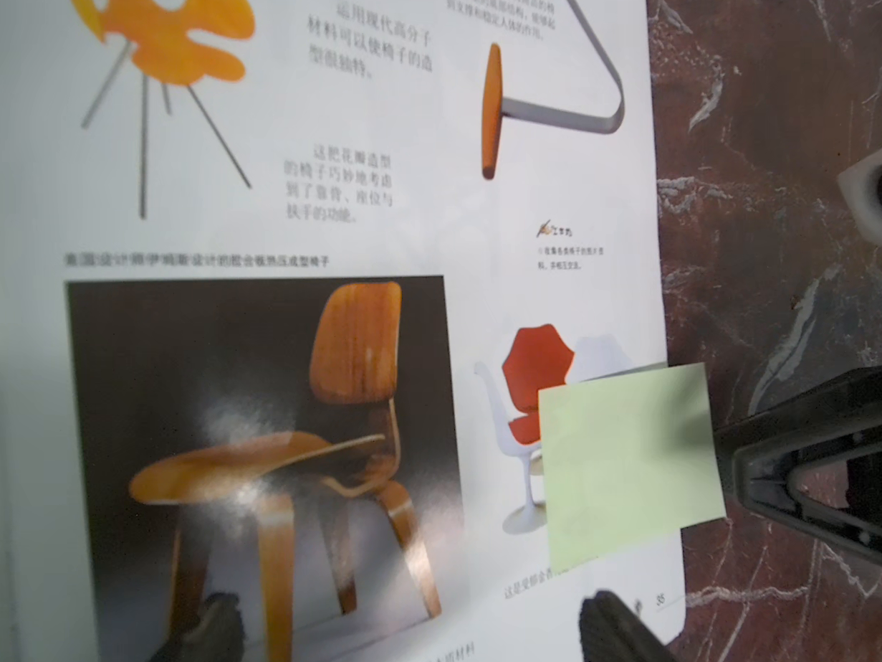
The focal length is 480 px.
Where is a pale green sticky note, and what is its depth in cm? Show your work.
Position in the image: (633, 478)
Opposite edges: (614, 376), (638, 542)
Span in the image = √((638 - 614)² + (542 - 376)²) = 168 px
True span ≈ 5.3 cm
Depth = focal length · true span / span in the image = 480 · 5.3 / 168 = 15.1 cm
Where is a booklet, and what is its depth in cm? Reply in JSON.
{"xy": [193, 221], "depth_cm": 9.5}
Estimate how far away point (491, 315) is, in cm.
13.3
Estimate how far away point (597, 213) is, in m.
0.156
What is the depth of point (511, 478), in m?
0.134
